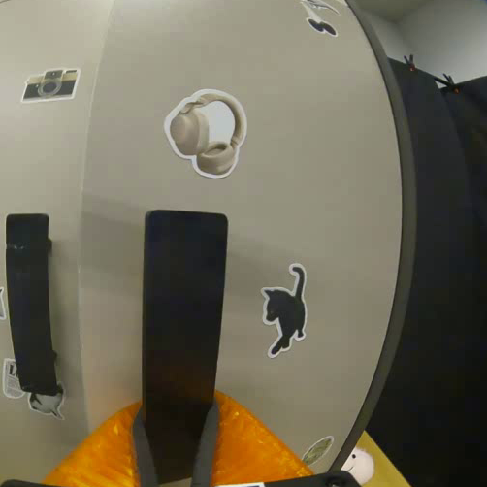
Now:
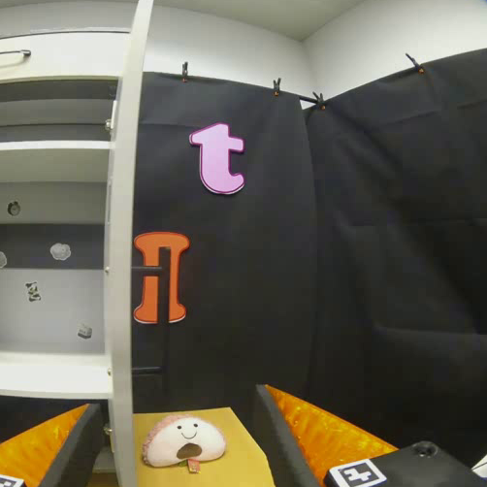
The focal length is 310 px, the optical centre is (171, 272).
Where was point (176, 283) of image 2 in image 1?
hidden
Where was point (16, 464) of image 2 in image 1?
on the gripper
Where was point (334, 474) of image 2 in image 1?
on the gripper
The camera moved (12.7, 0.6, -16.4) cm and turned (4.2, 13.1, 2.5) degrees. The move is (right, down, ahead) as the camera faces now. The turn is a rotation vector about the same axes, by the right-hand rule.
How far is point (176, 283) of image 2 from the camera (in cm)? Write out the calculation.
In image 1: hidden, so can't triangulate
Estimated depth ≈ 96.7 cm
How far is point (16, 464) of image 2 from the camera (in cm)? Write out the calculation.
In image 1: it moves with the camera, so can't triangulate
Estimated depth ≈ 8.1 cm
